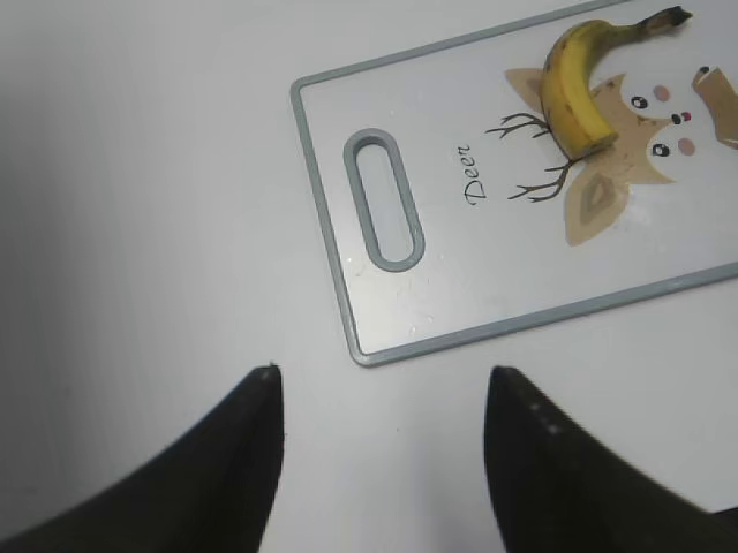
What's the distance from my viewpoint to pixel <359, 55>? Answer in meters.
It's about 0.442 m away.
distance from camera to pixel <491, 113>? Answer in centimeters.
41.3 cm or so.
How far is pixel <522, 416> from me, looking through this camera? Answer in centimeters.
Pixel <522, 416> sits about 9.5 cm away.
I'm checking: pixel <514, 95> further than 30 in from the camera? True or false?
false
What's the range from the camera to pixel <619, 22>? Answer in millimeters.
424 mm, roughly.
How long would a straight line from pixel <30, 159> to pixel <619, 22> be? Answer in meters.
Straight line: 0.461 m.
